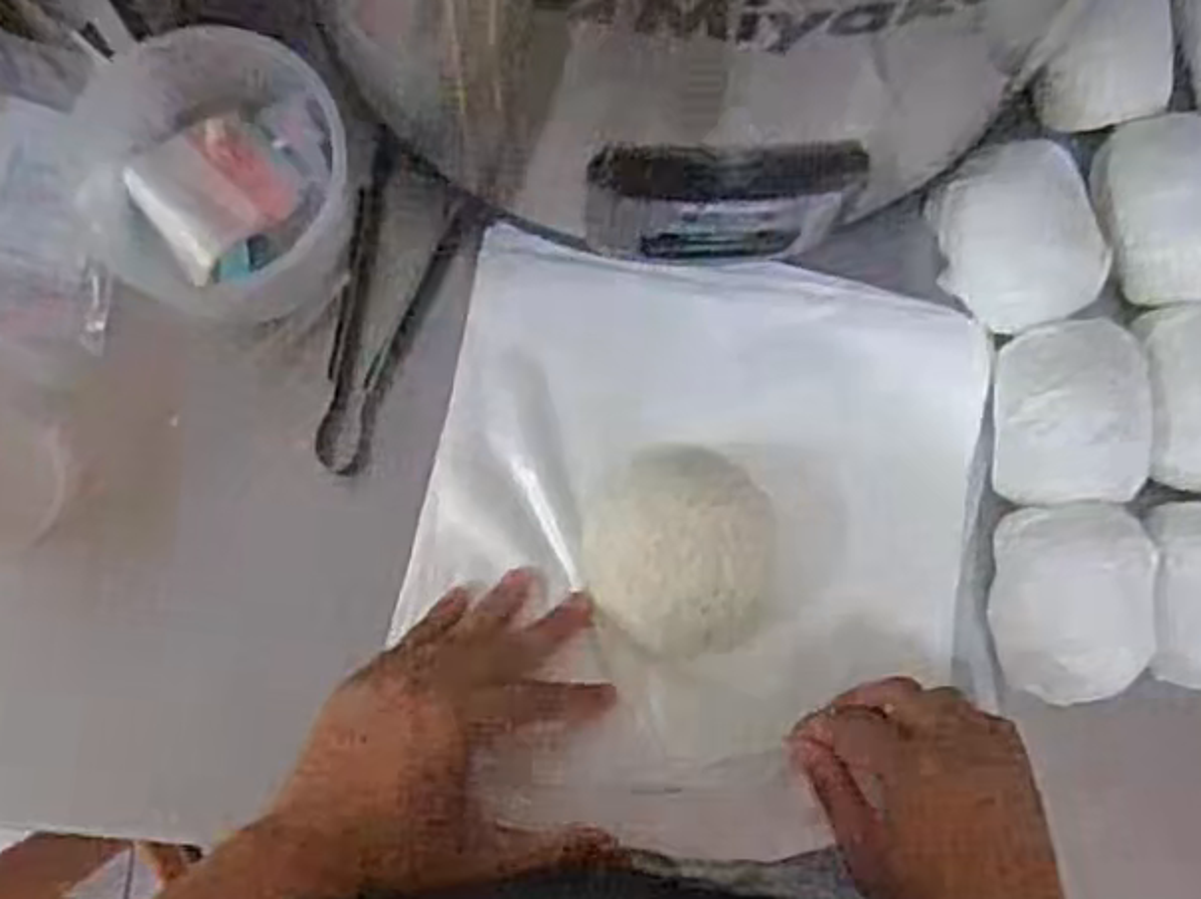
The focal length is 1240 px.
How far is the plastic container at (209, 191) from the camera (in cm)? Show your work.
Opposite edges: (210, 25), (210, 320)
Real size ≈ 13.9 cm
Size in the image = 320 − 25 = 295 px
Distance = focal length × real size ÷ size in the image = 1240 × 13.9 ÷ 295 = 58.4 cm
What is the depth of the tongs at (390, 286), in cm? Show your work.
Opposite edges: (454, 188), (318, 461)
Real size ≈ 14.8 cm
Size in the image = √((454 − 318)² + (461 − 188)²) = 305 px
Distance = focal length × real size ÷ size in the image = 1240 × 14.8 ÷ 305 = 60.2 cm
